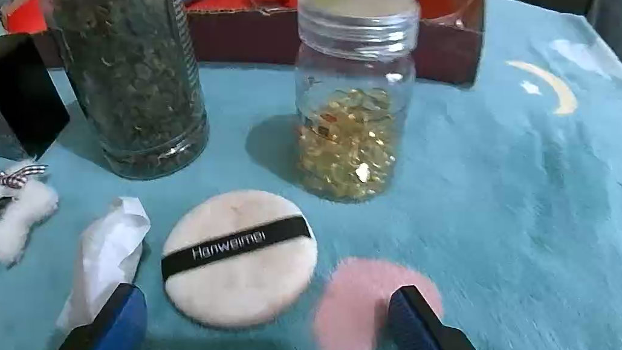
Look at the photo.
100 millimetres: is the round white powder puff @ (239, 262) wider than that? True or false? false
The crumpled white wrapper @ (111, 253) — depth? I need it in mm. Roughly 111 millimetres.
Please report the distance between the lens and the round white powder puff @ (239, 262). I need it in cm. About 12.1 centimetres.
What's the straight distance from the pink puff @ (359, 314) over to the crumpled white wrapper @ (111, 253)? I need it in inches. Best guess: 3.3 inches.
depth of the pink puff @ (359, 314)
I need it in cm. It's about 11.7 centimetres away.
